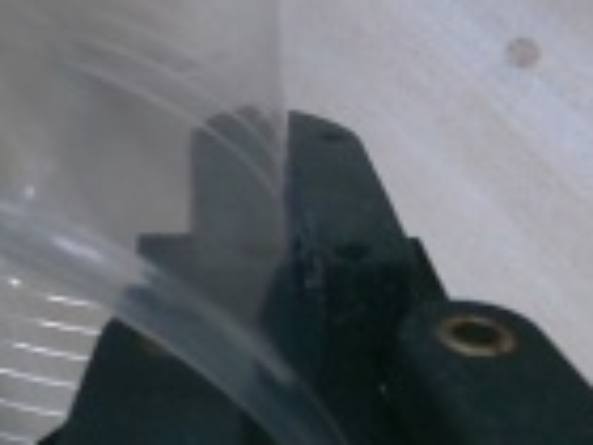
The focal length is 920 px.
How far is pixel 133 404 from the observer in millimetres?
65

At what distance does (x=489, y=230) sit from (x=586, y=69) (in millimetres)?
36

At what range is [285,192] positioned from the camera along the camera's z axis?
0.306 feet

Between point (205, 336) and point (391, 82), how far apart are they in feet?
0.420

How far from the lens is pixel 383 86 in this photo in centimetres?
19.2

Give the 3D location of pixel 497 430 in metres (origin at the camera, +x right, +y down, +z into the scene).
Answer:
(0.013, 0.014, 0.065)

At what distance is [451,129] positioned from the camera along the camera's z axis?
18.5 cm

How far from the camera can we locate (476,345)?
75 millimetres

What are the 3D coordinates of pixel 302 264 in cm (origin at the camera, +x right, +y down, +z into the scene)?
(0.0, 0.4, 8.5)

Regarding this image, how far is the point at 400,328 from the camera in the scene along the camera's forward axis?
8.2 centimetres

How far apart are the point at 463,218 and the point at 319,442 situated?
10.7 centimetres

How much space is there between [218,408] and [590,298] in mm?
115

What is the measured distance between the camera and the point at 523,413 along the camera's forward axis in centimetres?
6.7

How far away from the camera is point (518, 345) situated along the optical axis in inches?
2.97

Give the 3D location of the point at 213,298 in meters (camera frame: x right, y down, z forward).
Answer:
(-0.007, 0.006, 0.076)

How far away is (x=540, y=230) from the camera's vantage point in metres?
0.174
